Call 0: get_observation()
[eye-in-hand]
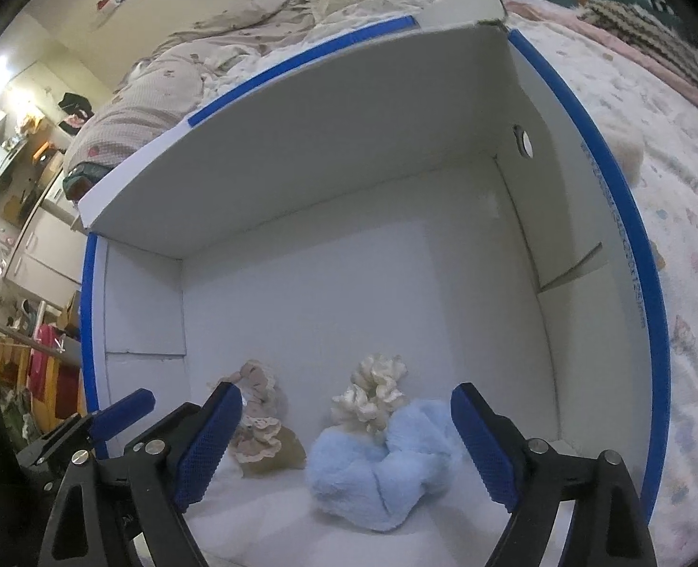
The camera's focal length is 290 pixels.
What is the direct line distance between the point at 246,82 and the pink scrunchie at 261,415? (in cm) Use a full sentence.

The pink scrunchie at 261,415 lies at a distance from the point at 246,82 of about 39.5 cm.

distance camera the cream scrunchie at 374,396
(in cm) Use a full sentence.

In camera coordinates, the cream scrunchie at 374,396 has a depth of 15.6 cm.

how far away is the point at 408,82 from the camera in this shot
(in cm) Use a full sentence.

The picture puts the point at 408,82 at a depth of 12.8 cm.

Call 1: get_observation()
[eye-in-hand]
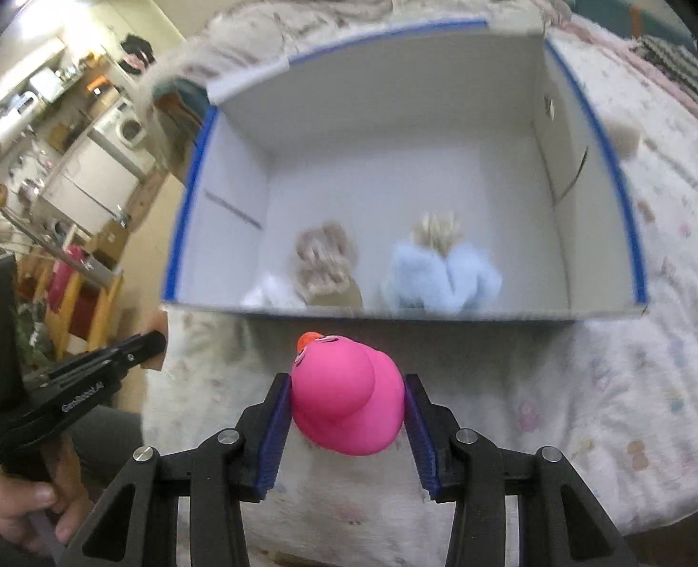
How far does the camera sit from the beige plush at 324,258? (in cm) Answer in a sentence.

The distance from the camera to the beige plush at 324,258 comes out to 25.8 cm.

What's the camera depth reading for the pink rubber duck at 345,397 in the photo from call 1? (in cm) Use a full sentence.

The pink rubber duck at 345,397 in the photo from call 1 sits 9.0 cm from the camera.

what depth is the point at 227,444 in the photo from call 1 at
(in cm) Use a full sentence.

The camera depth at the point at 227,444 in the photo from call 1 is 6.7 cm.

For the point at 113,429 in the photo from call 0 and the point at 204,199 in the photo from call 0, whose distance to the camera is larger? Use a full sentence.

For the point at 113,429 in the photo from call 0 versus the point at 204,199 in the photo from call 0, the deeper object is the point at 204,199 in the photo from call 0.

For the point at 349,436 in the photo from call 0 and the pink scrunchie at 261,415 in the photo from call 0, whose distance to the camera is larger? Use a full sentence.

Between the point at 349,436 in the photo from call 0 and the pink scrunchie at 261,415 in the photo from call 0, the one lying at greater depth is the pink scrunchie at 261,415 in the photo from call 0.

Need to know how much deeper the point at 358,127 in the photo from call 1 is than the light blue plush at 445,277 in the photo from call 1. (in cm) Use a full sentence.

The range offset of the point at 358,127 in the photo from call 1 beyond the light blue plush at 445,277 in the photo from call 1 is 13.6 cm.

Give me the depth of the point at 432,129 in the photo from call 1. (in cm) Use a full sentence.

The point at 432,129 in the photo from call 1 appears at a camera distance of 28.5 cm.

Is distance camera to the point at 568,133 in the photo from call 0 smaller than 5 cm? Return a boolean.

false

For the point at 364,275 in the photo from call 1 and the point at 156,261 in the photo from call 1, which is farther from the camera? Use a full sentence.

Of the point at 364,275 in the photo from call 1 and the point at 156,261 in the photo from call 1, the camera is farther from the point at 156,261 in the photo from call 1.

